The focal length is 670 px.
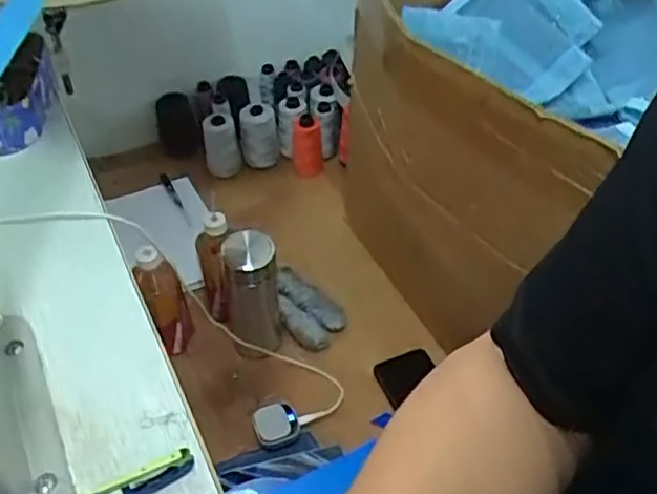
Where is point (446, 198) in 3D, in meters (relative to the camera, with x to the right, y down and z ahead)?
(0.130, -0.054, 0.738)

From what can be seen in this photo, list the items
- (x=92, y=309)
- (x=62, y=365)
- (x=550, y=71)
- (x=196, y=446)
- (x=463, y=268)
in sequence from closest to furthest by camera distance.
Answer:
1. (x=196, y=446)
2. (x=62, y=365)
3. (x=92, y=309)
4. (x=463, y=268)
5. (x=550, y=71)

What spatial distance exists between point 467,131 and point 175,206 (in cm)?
62.1

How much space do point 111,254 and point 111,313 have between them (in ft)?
0.20

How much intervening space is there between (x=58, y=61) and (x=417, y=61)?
0.40m

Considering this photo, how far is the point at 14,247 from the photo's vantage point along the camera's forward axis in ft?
1.89

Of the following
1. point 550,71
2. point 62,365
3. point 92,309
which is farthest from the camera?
point 550,71

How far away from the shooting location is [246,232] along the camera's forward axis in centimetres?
84.7

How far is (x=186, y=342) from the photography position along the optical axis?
3.199ft

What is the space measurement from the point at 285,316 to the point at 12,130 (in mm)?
476

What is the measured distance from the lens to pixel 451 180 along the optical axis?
73.5 cm

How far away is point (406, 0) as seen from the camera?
82.3 centimetres

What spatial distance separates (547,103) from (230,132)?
0.55m

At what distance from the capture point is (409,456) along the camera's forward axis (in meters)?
0.30

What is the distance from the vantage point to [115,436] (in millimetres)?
457

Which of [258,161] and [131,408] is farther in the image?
[258,161]

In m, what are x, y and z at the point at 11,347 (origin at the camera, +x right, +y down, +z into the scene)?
(-0.233, 0.074, 0.493)

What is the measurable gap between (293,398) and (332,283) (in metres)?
0.21

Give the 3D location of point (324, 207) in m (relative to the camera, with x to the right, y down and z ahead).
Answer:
(-0.006, -0.066, 1.120)

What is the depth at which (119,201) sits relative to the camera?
46.15 inches

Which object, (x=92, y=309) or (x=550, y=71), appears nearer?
(x=92, y=309)

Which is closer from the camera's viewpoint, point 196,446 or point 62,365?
point 196,446

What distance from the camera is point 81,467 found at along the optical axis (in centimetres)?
43.8
